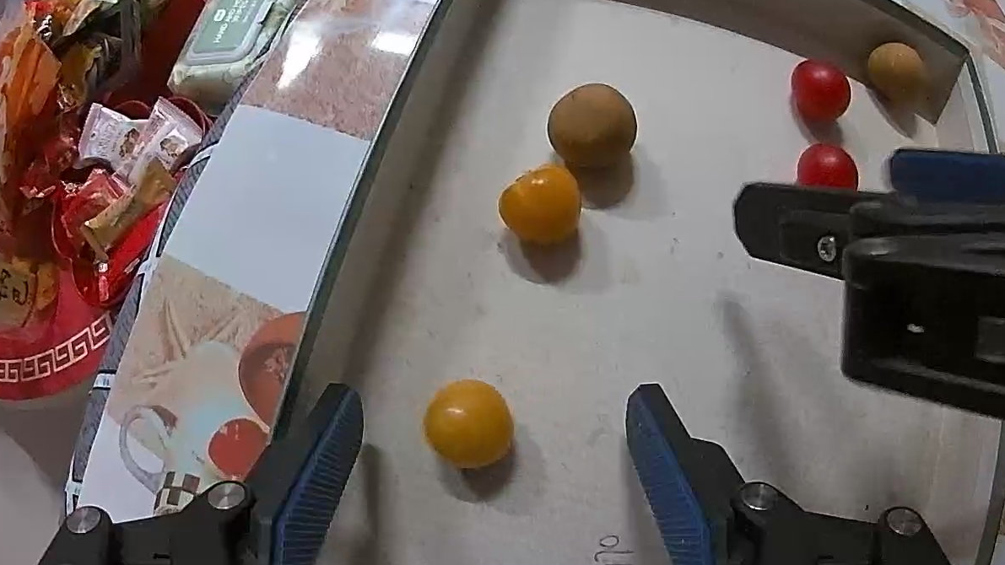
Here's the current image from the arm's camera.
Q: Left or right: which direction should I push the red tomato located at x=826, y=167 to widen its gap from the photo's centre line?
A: right
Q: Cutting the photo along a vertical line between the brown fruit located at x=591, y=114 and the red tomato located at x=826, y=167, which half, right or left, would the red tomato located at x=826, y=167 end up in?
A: right
